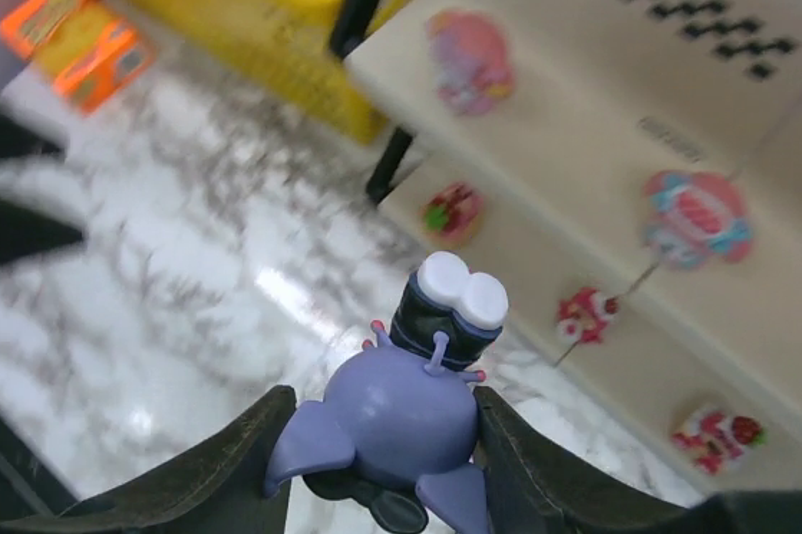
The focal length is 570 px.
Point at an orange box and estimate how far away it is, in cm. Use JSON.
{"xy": [63, 30], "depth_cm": 62.4}
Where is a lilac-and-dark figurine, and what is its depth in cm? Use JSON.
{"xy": [389, 441], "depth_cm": 11.5}
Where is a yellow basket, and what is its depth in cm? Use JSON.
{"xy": [264, 23], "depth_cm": 46.6}
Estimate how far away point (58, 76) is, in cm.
60.8
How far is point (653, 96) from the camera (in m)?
0.342
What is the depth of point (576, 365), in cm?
50.5
